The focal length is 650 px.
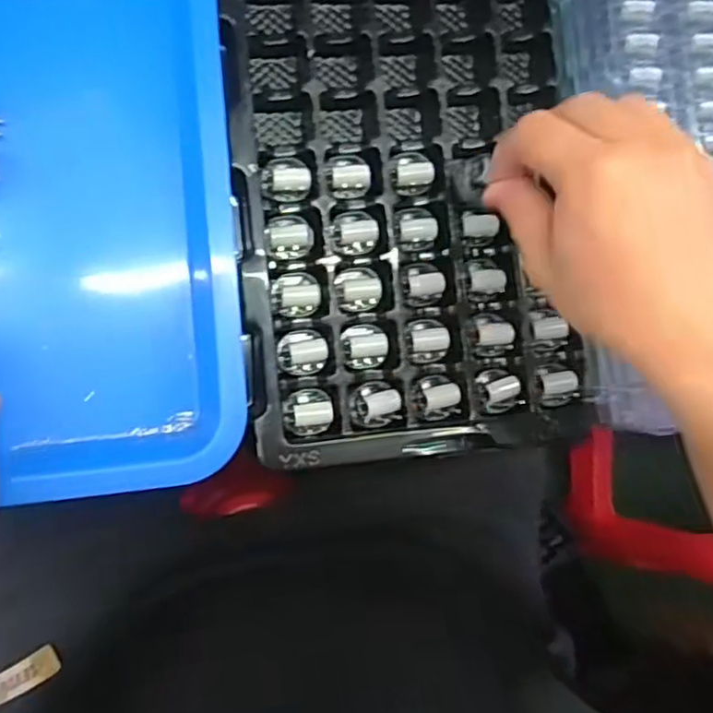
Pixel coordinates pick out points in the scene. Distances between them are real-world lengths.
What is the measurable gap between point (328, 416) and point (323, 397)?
0.047ft

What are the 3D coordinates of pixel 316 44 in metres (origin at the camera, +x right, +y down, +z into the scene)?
(-0.024, -0.182, 0.366)

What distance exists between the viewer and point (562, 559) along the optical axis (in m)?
1.188

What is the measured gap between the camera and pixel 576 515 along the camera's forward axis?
3.795 feet

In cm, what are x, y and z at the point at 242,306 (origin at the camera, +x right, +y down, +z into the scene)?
(-6.3, -2.8, 34.3)

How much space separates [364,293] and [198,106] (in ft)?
0.454

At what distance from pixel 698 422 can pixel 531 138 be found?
14.2cm

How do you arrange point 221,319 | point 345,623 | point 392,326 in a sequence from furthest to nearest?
1. point 345,623
2. point 392,326
3. point 221,319

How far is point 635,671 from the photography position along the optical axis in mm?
1130

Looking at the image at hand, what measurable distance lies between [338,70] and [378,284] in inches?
5.29

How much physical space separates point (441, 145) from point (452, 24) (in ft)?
0.302

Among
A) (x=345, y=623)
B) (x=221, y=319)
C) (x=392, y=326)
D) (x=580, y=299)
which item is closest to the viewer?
(x=580, y=299)

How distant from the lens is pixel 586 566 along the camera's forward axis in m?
1.165

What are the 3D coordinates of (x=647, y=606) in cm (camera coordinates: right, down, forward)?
(44.2, 38.1, 110.7)

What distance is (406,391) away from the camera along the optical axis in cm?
37.2

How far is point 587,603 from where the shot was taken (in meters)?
1.169

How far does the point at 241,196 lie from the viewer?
1.126 feet

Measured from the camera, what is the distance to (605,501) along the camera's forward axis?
1119mm

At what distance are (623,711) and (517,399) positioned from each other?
97.5cm

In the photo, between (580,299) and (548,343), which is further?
(548,343)

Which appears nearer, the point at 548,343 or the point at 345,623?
the point at 548,343

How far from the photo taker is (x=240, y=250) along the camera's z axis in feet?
1.124
